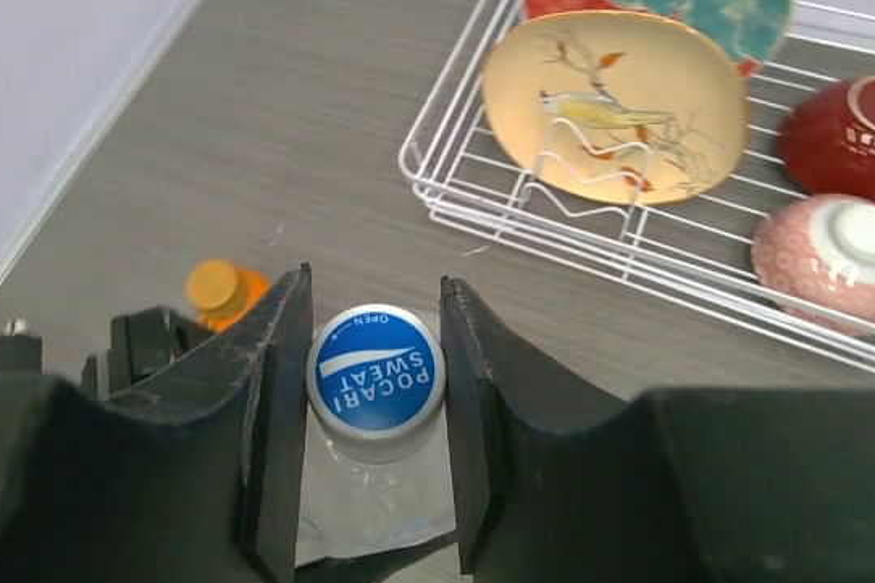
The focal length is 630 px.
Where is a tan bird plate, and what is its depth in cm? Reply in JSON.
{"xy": [653, 97], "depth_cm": 46.6}
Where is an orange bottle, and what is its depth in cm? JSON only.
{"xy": [221, 291], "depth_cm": 44.9}
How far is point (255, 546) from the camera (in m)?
0.085
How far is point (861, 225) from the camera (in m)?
0.446
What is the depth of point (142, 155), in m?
0.666
